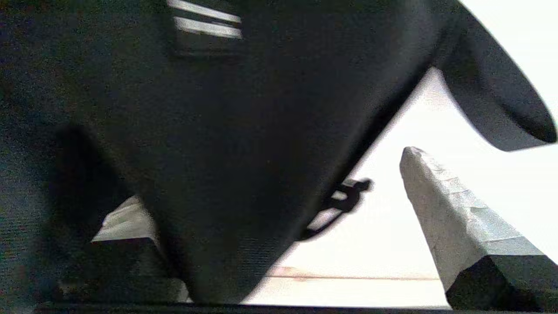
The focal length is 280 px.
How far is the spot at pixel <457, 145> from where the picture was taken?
That's 25.9 cm.
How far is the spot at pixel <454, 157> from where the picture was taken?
That's 25.6 cm.
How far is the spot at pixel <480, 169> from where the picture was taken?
That's 26.5 cm.
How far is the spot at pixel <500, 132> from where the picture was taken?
That's 22.3 cm.
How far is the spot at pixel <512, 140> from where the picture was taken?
That's 22.4 cm.
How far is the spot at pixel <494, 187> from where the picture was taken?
That's 26.9 cm.
